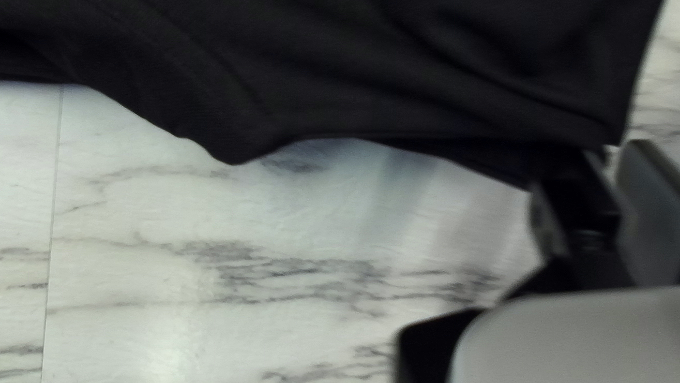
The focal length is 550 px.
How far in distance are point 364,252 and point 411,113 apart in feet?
0.287

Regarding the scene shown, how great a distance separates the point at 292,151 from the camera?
8.63 inches

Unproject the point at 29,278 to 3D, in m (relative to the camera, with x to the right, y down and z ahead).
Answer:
(-0.127, 0.035, 0.235)

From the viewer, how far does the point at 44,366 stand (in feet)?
0.862

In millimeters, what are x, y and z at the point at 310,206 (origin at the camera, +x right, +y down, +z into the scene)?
(-12, 6, 236)

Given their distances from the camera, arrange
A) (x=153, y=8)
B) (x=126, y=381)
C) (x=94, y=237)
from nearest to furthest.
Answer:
(x=153, y=8) < (x=94, y=237) < (x=126, y=381)

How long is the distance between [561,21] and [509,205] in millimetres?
98

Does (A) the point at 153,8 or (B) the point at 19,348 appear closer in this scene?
(A) the point at 153,8

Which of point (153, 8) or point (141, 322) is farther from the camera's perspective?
point (141, 322)

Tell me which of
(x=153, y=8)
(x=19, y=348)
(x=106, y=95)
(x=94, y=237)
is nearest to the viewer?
(x=153, y=8)

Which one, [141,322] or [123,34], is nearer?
[123,34]

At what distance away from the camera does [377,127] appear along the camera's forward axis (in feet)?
0.621

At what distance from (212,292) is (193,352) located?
0.127 feet

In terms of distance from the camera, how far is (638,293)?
3.06 inches

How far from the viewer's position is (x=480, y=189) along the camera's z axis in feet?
0.799

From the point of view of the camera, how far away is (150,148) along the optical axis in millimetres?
211

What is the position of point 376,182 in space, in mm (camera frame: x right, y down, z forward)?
(16, -4, 233)

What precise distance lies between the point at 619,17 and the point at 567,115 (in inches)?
1.61

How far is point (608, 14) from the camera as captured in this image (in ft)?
0.612

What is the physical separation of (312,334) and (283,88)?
14.1 cm

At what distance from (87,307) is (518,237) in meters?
0.200

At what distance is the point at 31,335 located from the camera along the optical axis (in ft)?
0.826

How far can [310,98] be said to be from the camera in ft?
0.611
